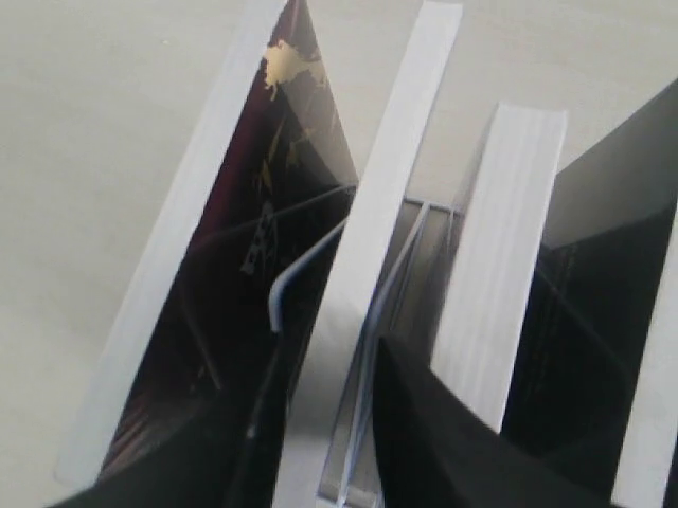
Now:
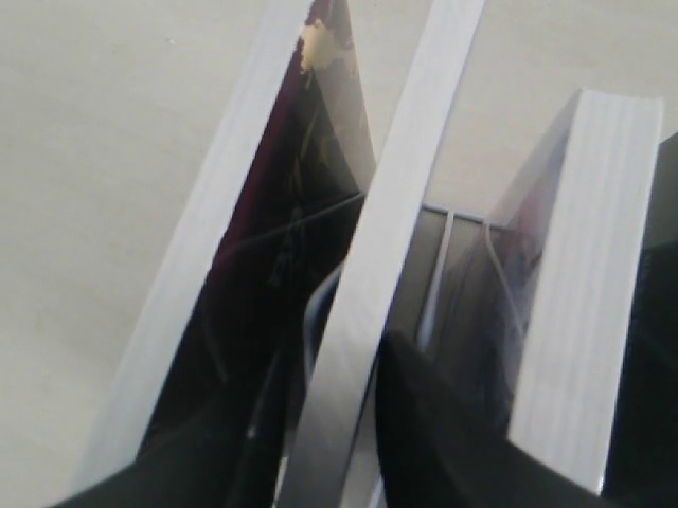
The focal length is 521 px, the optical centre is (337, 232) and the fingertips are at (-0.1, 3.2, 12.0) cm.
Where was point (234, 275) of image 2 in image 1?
[208, 264]
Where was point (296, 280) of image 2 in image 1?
[268, 268]
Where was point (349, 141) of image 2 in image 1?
[320, 141]
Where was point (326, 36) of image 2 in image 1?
[290, 53]
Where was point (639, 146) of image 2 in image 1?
[544, 155]
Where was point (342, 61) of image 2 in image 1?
[308, 73]
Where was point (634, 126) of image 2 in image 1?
[541, 137]
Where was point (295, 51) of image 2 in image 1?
[258, 70]
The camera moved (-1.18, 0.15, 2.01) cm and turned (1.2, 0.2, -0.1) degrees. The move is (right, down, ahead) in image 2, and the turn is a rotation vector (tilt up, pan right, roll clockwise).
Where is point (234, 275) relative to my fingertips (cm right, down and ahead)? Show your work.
Same point in image 1: (208, 264)
Lens distortion: small
Without the rotation = (208, 264) rotated by (-1.2, -0.2, 0.1) degrees = (206, 275)
Shift in x = 206 − 234 = -28 px
Pixels from centre = 206 − 337 = -131 px
Depth = (focal length × move right − pixels from centre × move ahead) / shift = (521 × (-1.18) − (-131) × 2.01) / (-28) = (-614.78 − (-263.31)) / (-28) = -351.47 / (-28) = 12.6 cm
Right of the camera = (x − centre x) × depth / focal length = (234 − 337) × 12.6 / 521 = -2.5 cm
Down from the camera = (y − centre y) × depth / focal length = (275 − 232) × 12.6 / 521 = 1.0 cm
Offset = (right, down, depth) − fingertips = (-2.5, 1.0, 12.6) − (-0.1, 3.2, 12.0) = (-2.4, -2.2, 0.6) cm
Between the fingers? maybe
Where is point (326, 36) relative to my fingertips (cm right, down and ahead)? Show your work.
Same point in image 1: (290, 53)
Lens distortion: small
Without the rotation = (290, 53) rotated by (-1.2, -0.2, 0.1) degrees = (289, 65)
Shift in x = 289 − 326 = -37 px
Pixels from centre = 289 − 337 = -48 px
Depth = (focal length × move right − pixels from centre × move ahead) / shift = (521 × (-1.18) − (-48) × 2.01) / (-37) = (-614.78 − (-96.48)) / (-37) = -518.3 / (-37) = 14.0 cm
Right of the camera = (x − centre x) × depth / focal length = (326 − 337) × 14.0 / 521 = -0.3 cm
Down from the camera = (y − centre y) × depth / focal length = (36 − 232) × 14.0 / 521 = -5.3 cm
Offset = (right, down, depth) − fingertips = (-0.3, -5.3, 14.0) − (-0.1, 3.2, 12.0) = (-0.2, -8.5, 2.0) cm
Between the fingers? no
